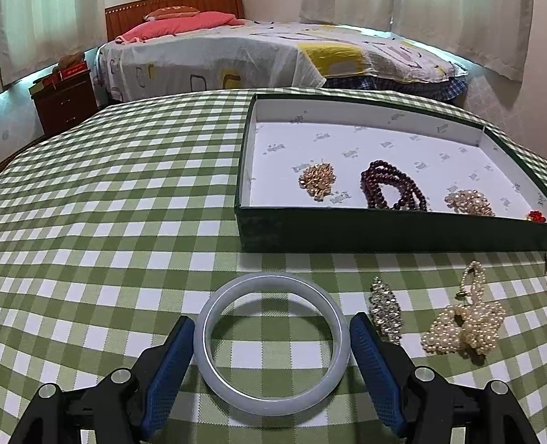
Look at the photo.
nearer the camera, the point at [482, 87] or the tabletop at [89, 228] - the tabletop at [89, 228]
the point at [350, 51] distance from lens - 572 millimetres
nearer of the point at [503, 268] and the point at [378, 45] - the point at [503, 268]
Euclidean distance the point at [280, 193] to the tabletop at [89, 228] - 154 millimetres
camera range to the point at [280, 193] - 209 millimetres
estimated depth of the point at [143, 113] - 364 millimetres
